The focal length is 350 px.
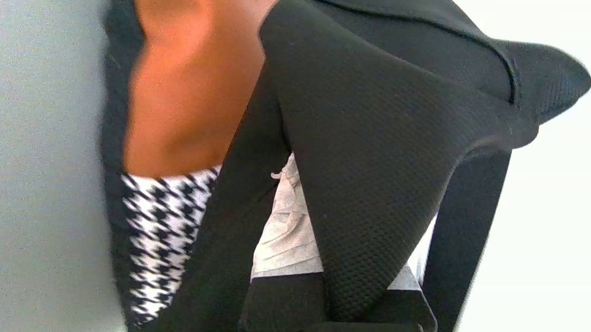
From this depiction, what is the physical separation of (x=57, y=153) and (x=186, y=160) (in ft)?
0.281

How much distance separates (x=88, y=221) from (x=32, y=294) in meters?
0.061

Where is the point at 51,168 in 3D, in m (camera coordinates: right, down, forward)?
(-0.166, 0.002, 0.232)

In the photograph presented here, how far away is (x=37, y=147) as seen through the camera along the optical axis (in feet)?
0.718

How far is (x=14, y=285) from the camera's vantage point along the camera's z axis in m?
0.223

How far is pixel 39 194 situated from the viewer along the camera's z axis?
227 mm

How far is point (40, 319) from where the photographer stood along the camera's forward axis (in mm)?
248

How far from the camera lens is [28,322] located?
0.238m

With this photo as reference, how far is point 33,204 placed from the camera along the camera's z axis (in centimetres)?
22.5

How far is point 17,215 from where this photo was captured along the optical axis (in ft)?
0.709

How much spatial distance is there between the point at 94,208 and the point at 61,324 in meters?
0.095

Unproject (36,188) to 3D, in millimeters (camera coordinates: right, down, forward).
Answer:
(-171, 15, 224)

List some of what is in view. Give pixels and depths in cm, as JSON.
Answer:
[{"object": "grey side wall", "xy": [20, 163], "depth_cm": 21.1}]

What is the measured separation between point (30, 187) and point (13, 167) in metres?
0.018

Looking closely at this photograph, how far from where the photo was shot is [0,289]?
21.5 centimetres
